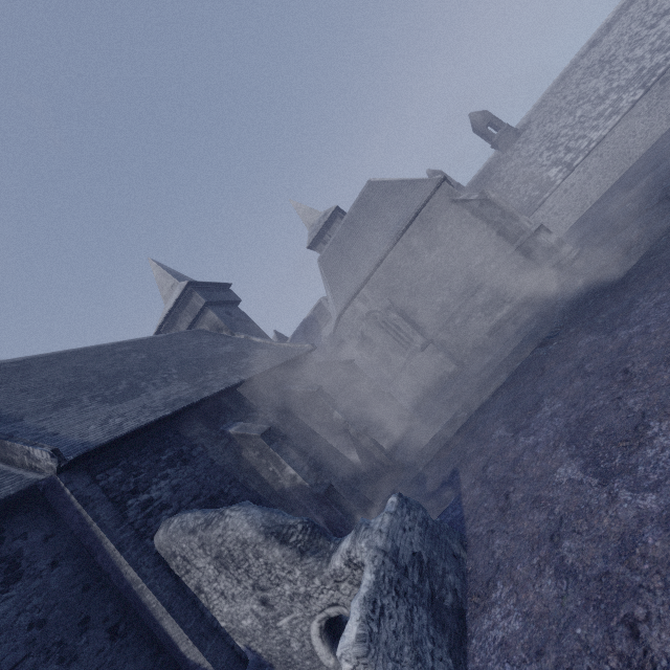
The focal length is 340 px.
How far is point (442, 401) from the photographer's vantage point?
17.0 metres

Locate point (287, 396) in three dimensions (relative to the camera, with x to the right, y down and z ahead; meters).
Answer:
(-2.07, 2.66, 14.55)

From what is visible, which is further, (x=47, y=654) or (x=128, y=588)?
(x=128, y=588)

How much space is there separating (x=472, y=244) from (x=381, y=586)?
17.0m

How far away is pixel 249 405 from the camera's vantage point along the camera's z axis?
41.0ft

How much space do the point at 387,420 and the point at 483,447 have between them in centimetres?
922

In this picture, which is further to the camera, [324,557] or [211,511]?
[211,511]

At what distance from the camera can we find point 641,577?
3.58 metres

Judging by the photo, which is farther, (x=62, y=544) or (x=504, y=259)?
(x=504, y=259)

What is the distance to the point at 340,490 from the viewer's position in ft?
39.7

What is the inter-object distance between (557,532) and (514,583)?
97 centimetres

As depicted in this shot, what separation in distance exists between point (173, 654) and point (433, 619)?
5386 mm

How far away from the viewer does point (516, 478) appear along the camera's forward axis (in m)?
6.76

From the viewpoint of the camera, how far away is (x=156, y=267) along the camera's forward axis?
23.1m

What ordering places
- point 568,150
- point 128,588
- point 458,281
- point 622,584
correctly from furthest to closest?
point 568,150 > point 458,281 > point 128,588 > point 622,584

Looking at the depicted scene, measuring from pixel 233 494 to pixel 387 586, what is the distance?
5828mm

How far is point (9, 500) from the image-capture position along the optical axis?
264 inches

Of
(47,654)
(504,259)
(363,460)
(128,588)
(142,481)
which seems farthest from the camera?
(504,259)

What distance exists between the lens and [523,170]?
2819cm

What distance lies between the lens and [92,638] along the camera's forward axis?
6.03m

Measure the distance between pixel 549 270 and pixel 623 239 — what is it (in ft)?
12.5

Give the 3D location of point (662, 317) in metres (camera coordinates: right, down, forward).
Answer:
(6.67, -0.35, 6.83)

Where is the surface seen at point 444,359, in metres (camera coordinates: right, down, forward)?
(6.13, 1.38, 18.78)
